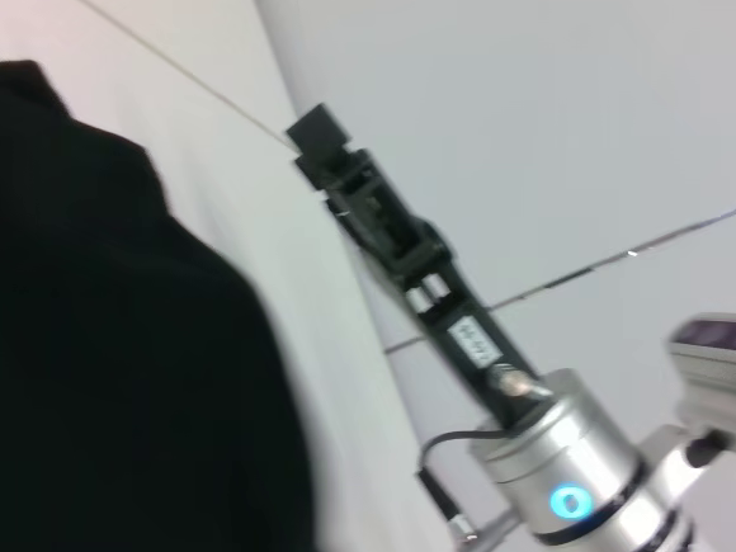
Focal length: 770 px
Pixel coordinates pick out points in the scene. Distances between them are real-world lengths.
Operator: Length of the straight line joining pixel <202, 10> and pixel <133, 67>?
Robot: 176 mm.
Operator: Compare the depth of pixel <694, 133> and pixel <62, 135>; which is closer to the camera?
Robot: Pixel <62, 135>.
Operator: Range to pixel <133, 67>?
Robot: 431 mm.
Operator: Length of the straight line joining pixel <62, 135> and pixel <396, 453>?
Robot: 371 mm.
